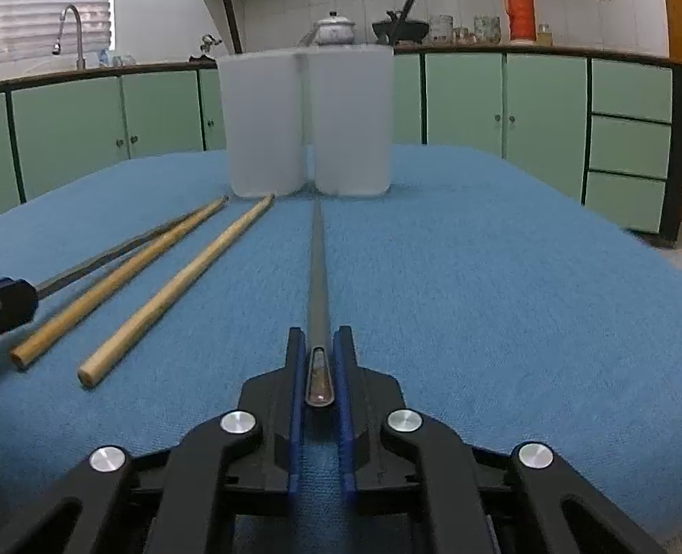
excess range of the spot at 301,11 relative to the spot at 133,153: 0.842 metres
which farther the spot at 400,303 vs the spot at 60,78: the spot at 60,78
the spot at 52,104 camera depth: 1.186 metres
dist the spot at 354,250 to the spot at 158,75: 1.763 metres
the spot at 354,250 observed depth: 0.236 metres
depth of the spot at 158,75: 1.565 metres
